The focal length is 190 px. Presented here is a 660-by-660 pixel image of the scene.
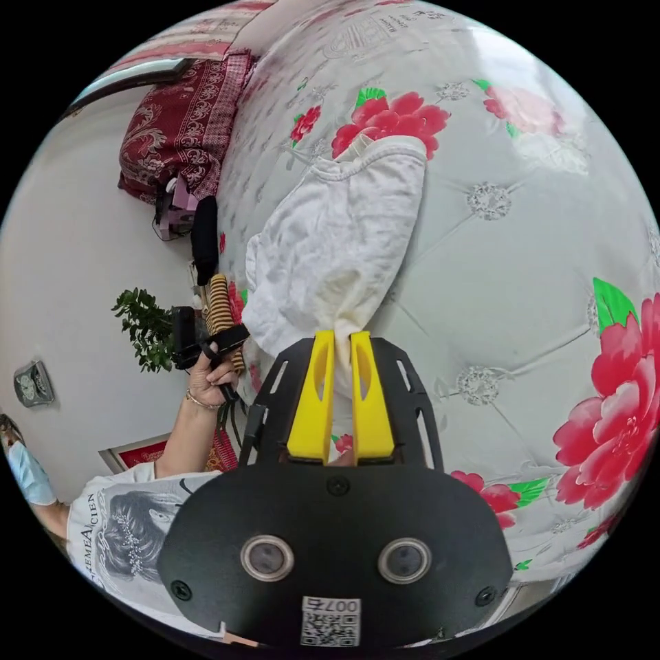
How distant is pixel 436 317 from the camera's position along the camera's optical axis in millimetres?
130

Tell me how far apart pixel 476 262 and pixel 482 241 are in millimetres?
15

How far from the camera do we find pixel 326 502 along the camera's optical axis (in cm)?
4.0

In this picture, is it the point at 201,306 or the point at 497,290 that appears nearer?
the point at 497,290

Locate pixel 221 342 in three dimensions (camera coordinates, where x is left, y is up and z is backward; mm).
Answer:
(175, -7, -282)

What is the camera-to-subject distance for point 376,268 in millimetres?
137

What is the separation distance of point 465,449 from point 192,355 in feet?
1.26

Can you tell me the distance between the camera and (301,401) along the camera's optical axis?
0.08m

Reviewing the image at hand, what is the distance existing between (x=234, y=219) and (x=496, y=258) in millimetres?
538

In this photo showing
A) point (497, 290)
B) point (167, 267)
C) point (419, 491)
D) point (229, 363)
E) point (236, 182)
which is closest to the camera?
point (419, 491)

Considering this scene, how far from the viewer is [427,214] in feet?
0.38

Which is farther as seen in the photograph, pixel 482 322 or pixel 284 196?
pixel 284 196

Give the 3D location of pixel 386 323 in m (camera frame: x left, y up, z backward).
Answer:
(-0.048, 0.013, -0.163)

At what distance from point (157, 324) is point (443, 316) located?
84.4cm

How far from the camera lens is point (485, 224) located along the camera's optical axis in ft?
0.29

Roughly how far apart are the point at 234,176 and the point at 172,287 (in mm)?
785

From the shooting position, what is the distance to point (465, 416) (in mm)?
120

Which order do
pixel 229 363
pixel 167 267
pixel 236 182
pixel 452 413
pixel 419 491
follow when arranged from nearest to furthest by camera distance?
pixel 419 491 → pixel 452 413 → pixel 229 363 → pixel 236 182 → pixel 167 267

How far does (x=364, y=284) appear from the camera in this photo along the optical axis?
0.461ft

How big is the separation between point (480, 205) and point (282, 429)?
0.563ft

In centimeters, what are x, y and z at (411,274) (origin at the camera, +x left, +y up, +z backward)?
(-6.3, 4.9, -13.8)

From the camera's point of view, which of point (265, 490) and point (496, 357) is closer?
point (265, 490)

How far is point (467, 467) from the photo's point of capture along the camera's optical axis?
11.8cm
